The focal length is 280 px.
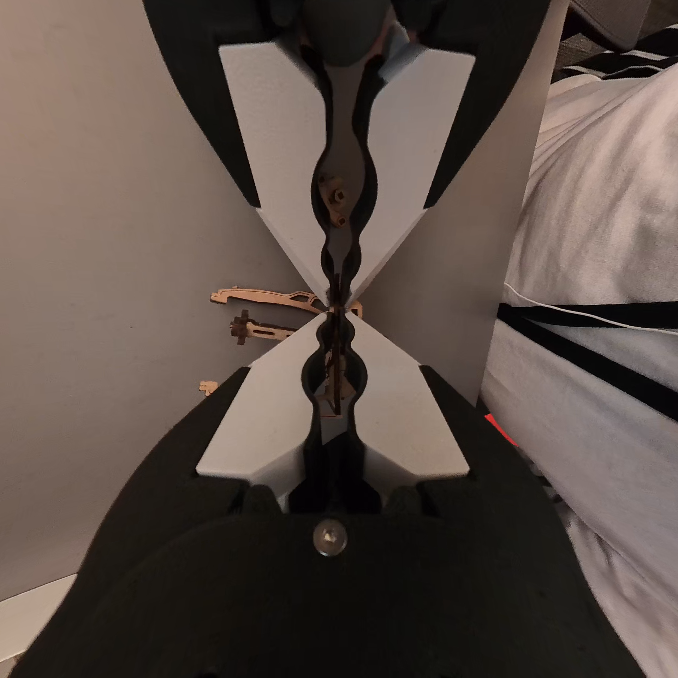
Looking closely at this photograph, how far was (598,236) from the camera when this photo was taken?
187 mm

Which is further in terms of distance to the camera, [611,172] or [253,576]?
[611,172]

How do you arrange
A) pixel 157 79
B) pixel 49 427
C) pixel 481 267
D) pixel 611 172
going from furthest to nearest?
pixel 481 267, pixel 611 172, pixel 49 427, pixel 157 79

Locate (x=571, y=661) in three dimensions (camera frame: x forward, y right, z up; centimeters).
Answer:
(3.8, 3.1, -4.3)

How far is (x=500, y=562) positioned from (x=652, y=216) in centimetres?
22.1

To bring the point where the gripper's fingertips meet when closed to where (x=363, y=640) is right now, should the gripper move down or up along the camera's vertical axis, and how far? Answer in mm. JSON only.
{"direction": "down", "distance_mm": 56}

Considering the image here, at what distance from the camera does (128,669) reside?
0.038 m

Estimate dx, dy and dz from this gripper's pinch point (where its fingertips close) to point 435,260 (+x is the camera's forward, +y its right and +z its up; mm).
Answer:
(65, 74, 46)

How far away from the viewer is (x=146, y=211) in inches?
5.24

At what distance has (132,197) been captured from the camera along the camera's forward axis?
129 mm

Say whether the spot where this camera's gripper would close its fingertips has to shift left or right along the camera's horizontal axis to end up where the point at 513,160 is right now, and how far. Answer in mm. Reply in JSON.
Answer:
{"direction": "right", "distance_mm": 131}

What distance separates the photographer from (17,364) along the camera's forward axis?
0.438 ft

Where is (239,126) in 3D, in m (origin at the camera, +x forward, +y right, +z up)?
(0.079, -0.028, 0.059)

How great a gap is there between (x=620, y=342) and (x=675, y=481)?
0.087 m

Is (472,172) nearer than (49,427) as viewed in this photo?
No

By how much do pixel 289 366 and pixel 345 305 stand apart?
0.191 feet

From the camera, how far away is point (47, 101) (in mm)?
108

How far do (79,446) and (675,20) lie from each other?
2.238 metres

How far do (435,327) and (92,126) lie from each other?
0.776 feet

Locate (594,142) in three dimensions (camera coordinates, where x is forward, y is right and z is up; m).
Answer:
(0.186, 0.168, 0.129)

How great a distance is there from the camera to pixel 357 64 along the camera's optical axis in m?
0.147

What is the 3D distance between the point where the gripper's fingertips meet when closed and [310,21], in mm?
128

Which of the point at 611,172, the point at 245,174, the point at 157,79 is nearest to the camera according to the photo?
the point at 245,174

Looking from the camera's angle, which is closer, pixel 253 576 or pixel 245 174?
pixel 253 576

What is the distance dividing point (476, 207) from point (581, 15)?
0.313 metres

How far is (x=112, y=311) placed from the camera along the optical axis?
0.142m

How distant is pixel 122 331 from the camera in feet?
0.482
